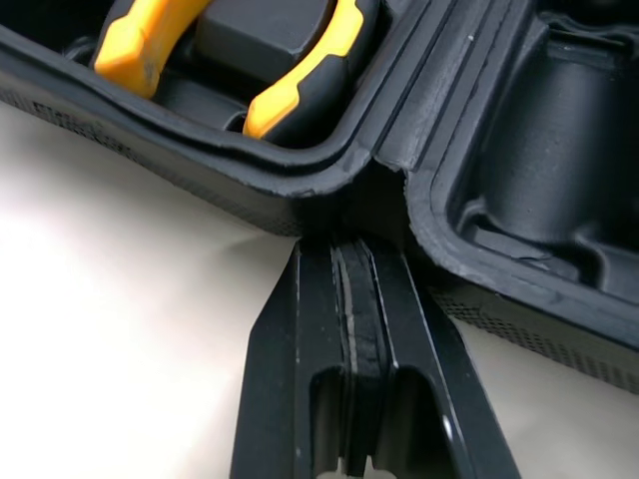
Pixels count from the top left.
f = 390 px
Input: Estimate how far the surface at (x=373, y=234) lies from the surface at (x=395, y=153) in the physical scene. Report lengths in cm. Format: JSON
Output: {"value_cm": 1.5}
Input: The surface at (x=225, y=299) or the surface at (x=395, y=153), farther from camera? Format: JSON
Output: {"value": "surface at (x=225, y=299)"}
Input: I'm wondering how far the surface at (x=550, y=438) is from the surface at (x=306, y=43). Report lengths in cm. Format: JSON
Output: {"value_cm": 9.9}
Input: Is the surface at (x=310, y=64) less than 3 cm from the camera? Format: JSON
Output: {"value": false}
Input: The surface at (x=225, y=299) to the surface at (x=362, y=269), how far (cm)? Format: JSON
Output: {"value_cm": 4.3}
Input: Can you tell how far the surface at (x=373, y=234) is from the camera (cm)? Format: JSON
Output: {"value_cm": 7.1}
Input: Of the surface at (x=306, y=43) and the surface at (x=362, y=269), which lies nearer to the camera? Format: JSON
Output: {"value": "surface at (x=362, y=269)"}
